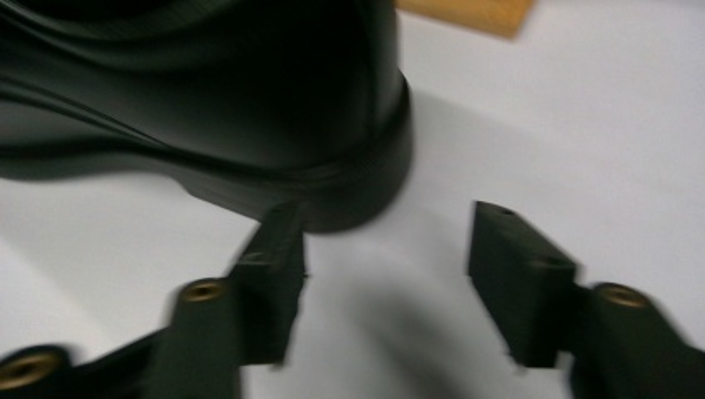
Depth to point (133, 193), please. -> 6.8 inches
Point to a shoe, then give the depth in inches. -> (208, 107), 3.9 inches
